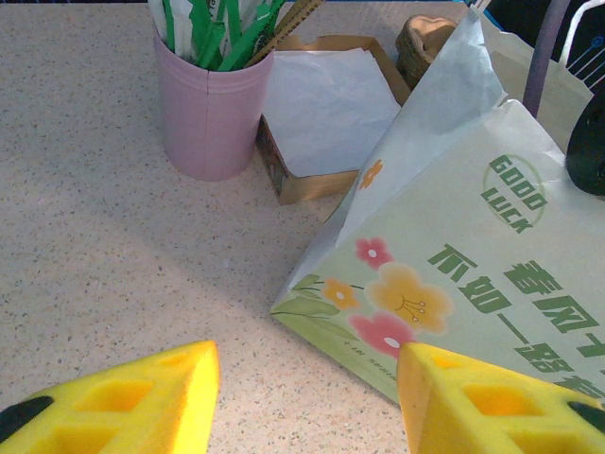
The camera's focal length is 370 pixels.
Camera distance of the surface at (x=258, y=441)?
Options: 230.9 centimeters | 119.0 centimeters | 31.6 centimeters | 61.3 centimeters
31.6 centimeters
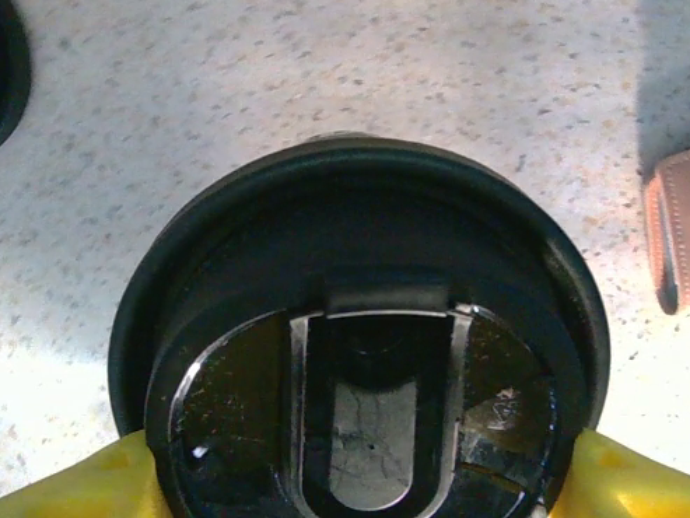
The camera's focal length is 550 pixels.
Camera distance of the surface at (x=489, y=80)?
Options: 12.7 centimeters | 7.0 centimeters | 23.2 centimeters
23.2 centimeters
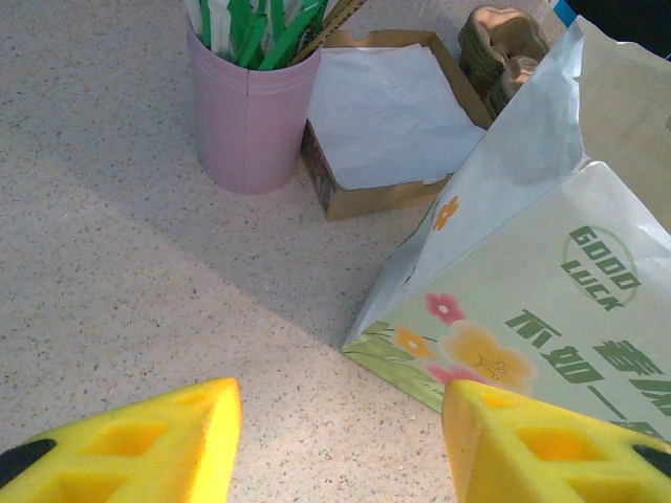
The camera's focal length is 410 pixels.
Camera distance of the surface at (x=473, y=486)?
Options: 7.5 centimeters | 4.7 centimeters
7.5 centimeters
